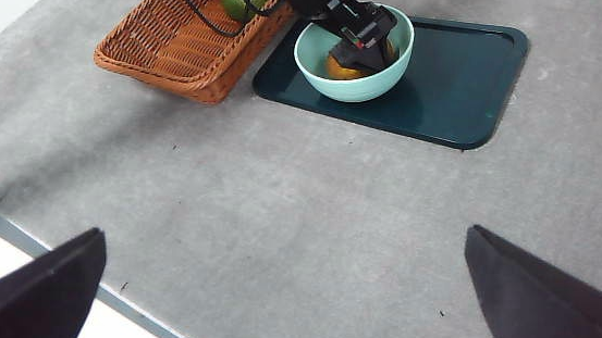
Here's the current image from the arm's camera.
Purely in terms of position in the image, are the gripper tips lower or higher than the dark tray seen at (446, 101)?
lower

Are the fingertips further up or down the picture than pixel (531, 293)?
up

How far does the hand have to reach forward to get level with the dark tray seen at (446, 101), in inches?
13.8 in

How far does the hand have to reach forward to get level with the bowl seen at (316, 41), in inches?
16.4 in

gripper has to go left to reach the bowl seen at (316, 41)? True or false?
false

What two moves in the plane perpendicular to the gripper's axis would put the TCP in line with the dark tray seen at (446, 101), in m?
right 0.157 m and down 0.080 m

